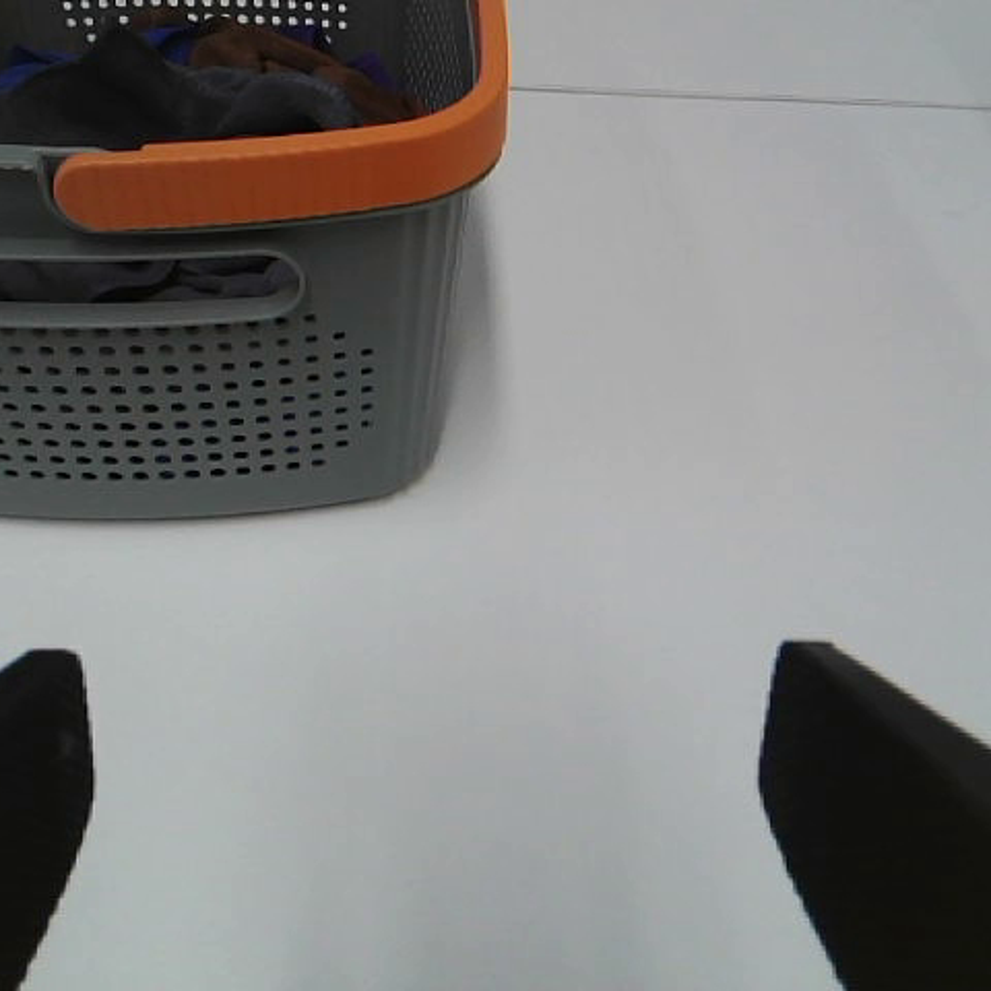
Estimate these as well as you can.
Query: From the grey perforated basket @ (164, 413), which vertical direction in the image leads to the towel @ (122, 93)? Say up or down.
Result: Up
Query: Need to move the gripper away from the grey perforated basket @ (164, 413) — which way sideways should it go?
Result: Right
Query: From the towel @ (122, 93), is the gripper toward the right or left edge of the image?
Result: Right
Query: Would the fingertips move past the towel @ (122, 93) with the gripper advancing 60 cm? Reply YES or NO.
Result: YES
